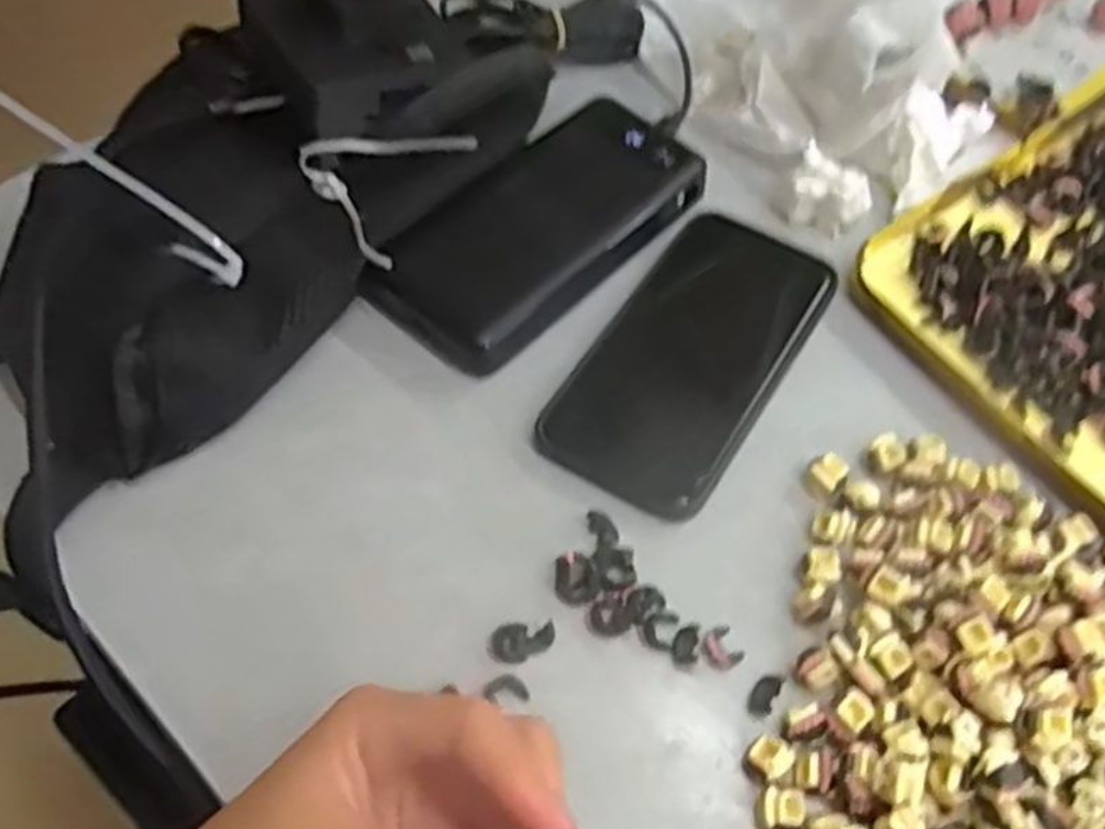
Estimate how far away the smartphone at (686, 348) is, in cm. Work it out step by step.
Edges: (762, 233), (603, 490)
Real size across the line of sight ≈ 13.4 cm
Size in pixels = √((762 - 603)² + (490 - 233)²) = 302 px
Focal length ≈ 870 px
Distance = focal length · real size / size in pixels = 870 · 13.4 / 302 = 38.6 cm
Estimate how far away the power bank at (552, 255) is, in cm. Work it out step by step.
Edges: (410, 334), (655, 129)
Real size across the line of sight ≈ 14.9 cm
Size in pixels = √((655 - 410)² + (334 - 129)²) = 319 px
Distance = focal length · real size / size in pixels = 870 · 14.9 / 319 = 40.6 cm
